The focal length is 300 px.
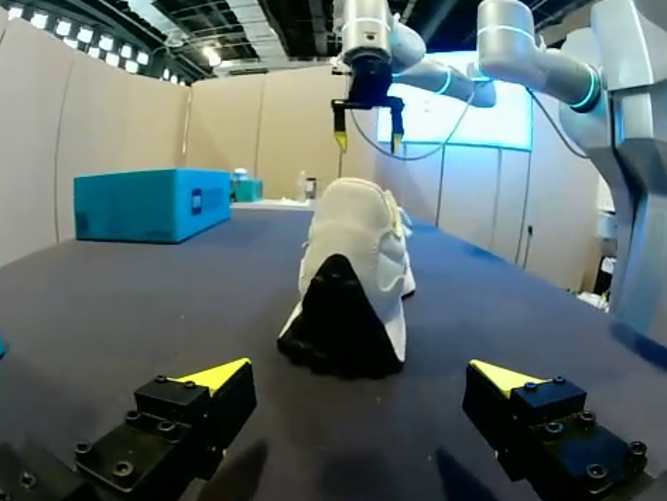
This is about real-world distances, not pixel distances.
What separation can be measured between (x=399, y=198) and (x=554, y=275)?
65.87 inches

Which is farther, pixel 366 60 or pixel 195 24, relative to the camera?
pixel 195 24

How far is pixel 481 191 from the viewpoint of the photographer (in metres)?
2.175

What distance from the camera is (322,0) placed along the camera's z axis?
3.608 meters

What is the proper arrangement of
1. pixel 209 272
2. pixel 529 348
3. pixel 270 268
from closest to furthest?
pixel 529 348, pixel 209 272, pixel 270 268

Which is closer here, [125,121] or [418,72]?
[418,72]

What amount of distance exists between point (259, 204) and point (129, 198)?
1511 mm

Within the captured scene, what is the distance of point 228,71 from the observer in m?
5.344

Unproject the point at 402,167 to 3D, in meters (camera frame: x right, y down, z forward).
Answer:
(0.540, -0.663, 2.281)

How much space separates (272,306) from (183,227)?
1.158 ft

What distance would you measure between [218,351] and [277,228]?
54.6 centimetres

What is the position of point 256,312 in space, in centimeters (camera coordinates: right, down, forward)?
(-7.3, 5.8, 27.3)

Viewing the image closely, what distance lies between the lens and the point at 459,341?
0.232m

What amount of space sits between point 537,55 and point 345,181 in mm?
547

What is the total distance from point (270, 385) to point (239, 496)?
83mm

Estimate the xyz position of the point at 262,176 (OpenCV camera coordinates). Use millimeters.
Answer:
(-634, -647, 2525)

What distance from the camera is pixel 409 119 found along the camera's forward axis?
181.2cm

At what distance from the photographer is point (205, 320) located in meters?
0.245

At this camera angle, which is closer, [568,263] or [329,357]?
[329,357]

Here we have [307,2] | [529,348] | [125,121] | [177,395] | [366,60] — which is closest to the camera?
[177,395]

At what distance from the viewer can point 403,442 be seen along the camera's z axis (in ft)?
0.418

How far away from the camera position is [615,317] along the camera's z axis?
24.9cm

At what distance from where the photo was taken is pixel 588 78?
0.385 metres
